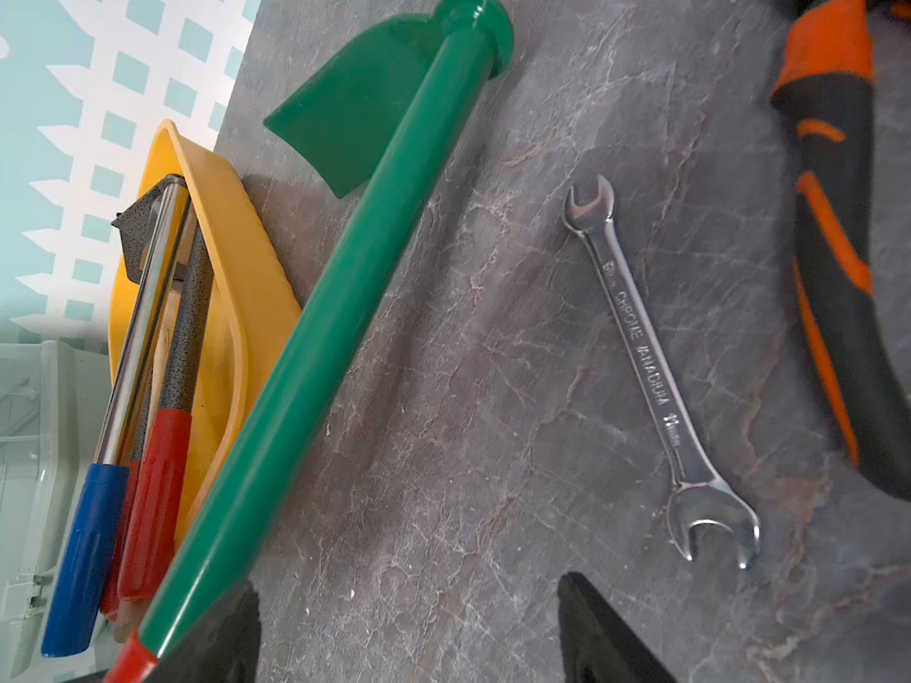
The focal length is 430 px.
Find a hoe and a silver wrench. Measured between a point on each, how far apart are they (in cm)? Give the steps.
Hoe: at (333, 317), depth ≈ 14.4 cm
Silver wrench: at (656, 378), depth ≈ 14.9 cm
Gap in the image plane ≈ 11.4 cm
Depth gap = 14.9 − 14.4 = 0.5 cm
Straight-line distance = √(gap in the image plane² + depth gap²) = √(11.4² + 0.5²) = 11.4 cm
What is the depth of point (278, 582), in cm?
31.9
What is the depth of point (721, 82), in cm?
14.7
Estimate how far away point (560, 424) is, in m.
0.176
